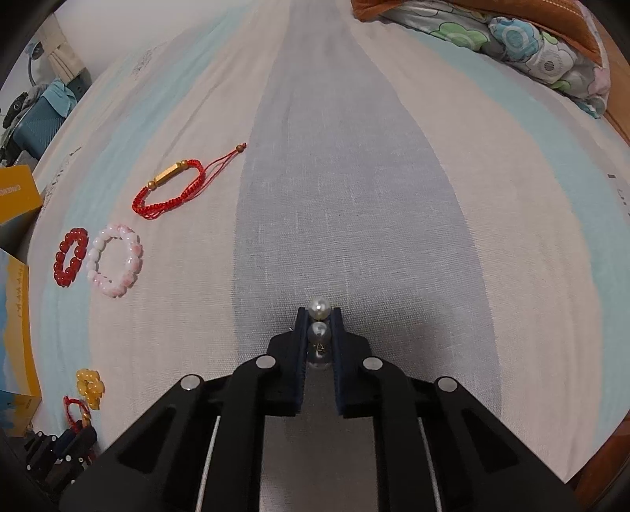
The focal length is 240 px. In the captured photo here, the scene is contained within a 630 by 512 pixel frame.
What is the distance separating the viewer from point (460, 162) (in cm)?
16.1

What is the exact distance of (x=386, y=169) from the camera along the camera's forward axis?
0.160m

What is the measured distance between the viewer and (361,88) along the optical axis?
21.6 centimetres

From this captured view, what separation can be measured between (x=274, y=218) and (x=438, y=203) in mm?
109

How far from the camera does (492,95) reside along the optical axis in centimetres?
21.8

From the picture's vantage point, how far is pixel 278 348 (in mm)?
88

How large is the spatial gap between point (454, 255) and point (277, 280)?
0.106 m

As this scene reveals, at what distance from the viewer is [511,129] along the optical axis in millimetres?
182

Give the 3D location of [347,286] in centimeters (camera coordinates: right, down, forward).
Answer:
(1.4, 1.6, 12.9)

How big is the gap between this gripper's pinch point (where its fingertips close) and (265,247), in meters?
0.055

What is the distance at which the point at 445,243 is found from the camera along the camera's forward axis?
0.135 metres

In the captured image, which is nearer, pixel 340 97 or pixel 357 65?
pixel 340 97

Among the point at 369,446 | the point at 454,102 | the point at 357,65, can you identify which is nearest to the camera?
the point at 369,446

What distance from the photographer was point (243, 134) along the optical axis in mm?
191

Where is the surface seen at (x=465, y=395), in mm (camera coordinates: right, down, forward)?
(45, 43, 57)

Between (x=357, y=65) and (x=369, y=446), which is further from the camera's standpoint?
(x=357, y=65)

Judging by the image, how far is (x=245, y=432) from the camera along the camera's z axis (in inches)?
1.83

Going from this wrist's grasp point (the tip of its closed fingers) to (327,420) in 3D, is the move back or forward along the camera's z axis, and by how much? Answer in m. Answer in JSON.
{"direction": "back", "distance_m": 0.026}

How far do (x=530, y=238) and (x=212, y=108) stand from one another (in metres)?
0.342

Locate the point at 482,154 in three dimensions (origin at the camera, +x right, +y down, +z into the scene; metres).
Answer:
(0.140, -0.089, 0.164)

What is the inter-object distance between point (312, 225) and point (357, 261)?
0.116ft

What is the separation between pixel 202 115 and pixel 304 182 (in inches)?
7.21

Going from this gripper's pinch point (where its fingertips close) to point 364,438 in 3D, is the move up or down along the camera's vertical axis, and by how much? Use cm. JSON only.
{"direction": "down", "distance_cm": 5.6}

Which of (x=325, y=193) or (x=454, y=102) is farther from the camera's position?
(x=454, y=102)

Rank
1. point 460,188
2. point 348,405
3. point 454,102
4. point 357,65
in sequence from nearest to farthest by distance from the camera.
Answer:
point 348,405 < point 460,188 < point 454,102 < point 357,65

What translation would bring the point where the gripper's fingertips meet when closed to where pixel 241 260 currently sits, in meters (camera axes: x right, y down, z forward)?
(-0.049, -0.034, 0.010)

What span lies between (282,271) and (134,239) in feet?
0.415
